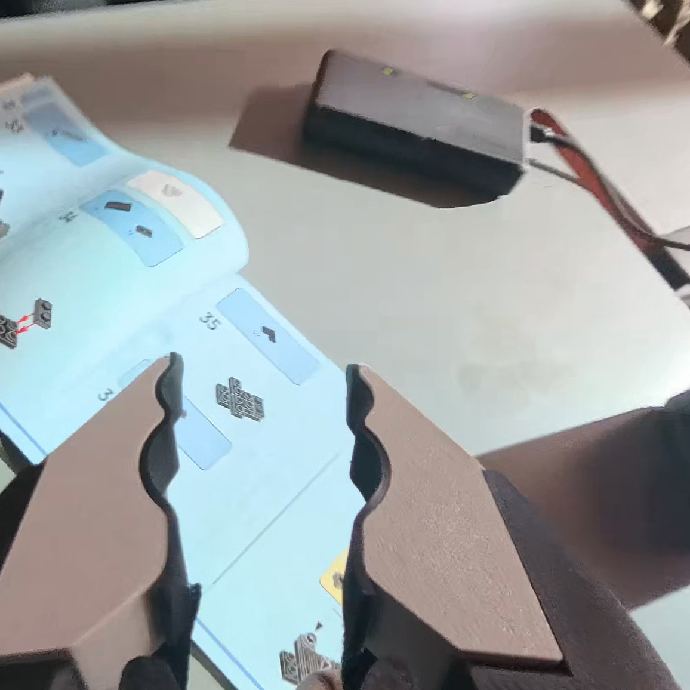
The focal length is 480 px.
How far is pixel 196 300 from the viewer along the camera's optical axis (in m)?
0.22

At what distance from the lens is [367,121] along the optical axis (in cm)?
29.1

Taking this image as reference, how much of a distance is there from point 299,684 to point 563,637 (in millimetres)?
131

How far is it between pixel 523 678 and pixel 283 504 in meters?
0.14

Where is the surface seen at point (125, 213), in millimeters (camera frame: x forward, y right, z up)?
(200, -94, 54)

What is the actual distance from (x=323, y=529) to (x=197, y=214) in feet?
0.47

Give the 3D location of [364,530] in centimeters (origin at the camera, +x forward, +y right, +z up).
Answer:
(7.8, 0.3, -3.2)

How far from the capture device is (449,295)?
0.27 metres

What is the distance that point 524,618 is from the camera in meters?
0.07

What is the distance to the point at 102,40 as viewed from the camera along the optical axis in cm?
30.0

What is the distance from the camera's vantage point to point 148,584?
2.45 inches

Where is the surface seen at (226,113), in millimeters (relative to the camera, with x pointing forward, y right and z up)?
(297, -73, 132)

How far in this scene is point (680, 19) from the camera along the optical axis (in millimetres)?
1399

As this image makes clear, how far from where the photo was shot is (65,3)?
73.0 centimetres

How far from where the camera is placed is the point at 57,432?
175 mm
